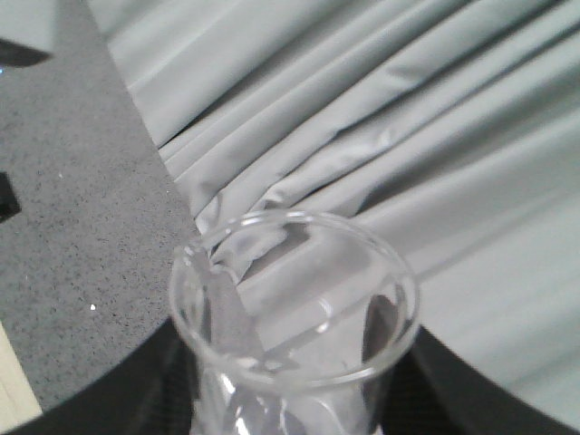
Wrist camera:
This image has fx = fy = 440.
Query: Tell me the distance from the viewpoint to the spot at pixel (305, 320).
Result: 111 millimetres
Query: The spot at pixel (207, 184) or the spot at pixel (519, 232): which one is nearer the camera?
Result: the spot at pixel (519, 232)
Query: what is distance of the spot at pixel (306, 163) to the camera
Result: 569 millimetres
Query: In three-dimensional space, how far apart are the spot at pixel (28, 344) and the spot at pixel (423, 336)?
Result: 364 millimetres
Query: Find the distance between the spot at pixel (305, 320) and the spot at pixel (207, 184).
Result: 549 millimetres
